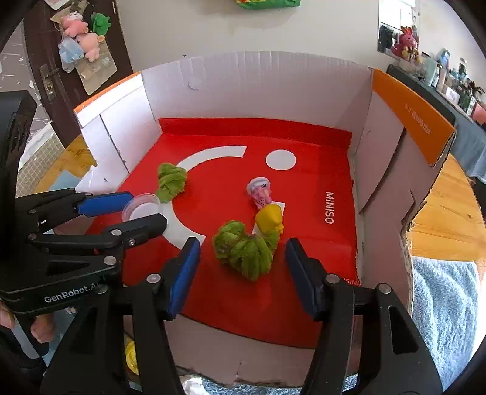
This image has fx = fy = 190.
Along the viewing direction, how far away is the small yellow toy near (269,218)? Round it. I'd estimate 13 centimetres.
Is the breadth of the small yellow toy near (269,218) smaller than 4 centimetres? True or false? True
